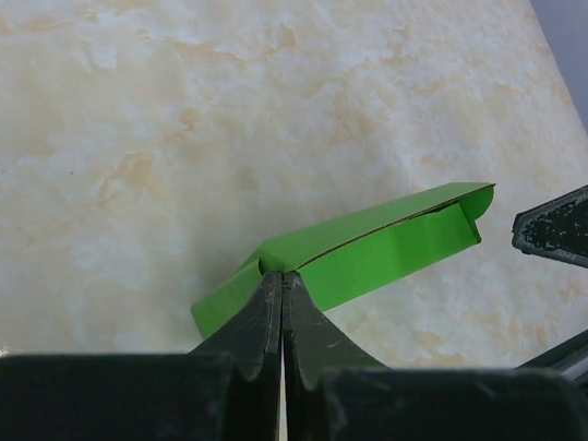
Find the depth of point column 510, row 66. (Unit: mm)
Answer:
Around 486 mm
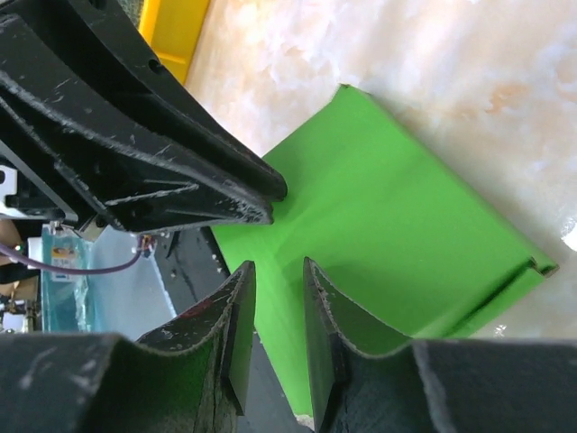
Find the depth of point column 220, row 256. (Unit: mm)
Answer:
Around 346 mm
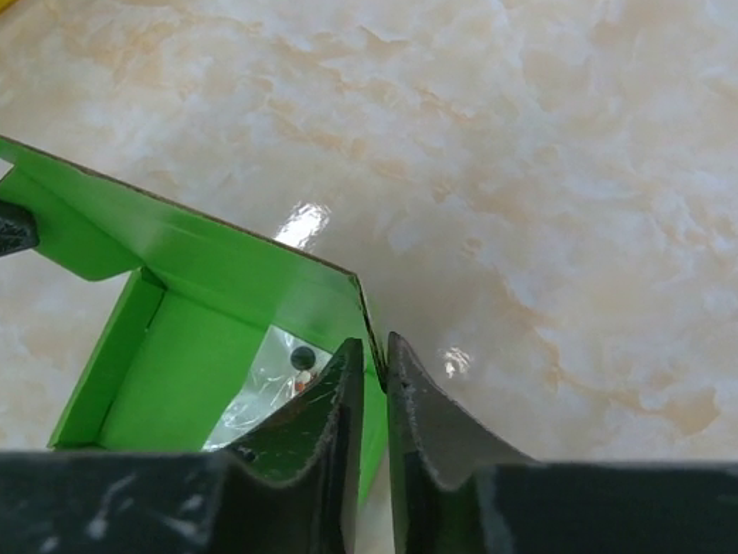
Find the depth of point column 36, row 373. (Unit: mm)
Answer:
Around 277 mm
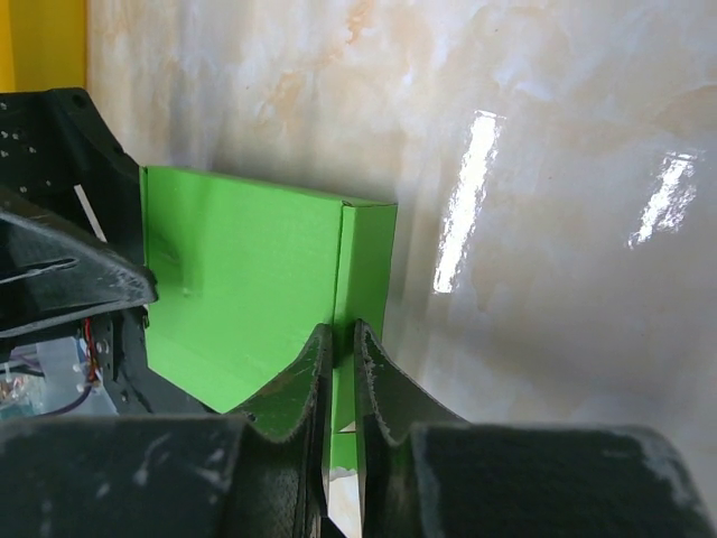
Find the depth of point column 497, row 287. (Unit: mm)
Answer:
Around 129 mm
